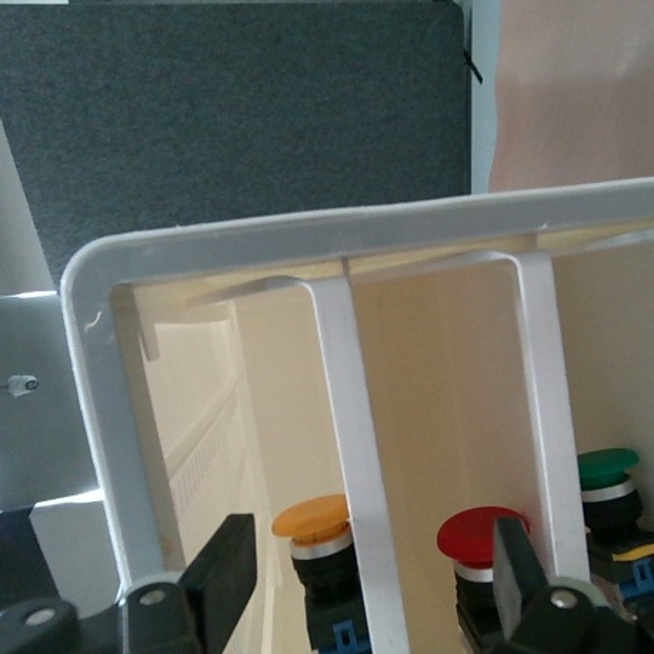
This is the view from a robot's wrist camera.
1. would 3 centimeters of forward travel leave the gripper short of the button near column 314, row 517
Answer yes or no.
yes
2. Estimate the left/right move needed to align the gripper with the button near column 314, row 517. Use centimeters. Positive means right.
-2.8
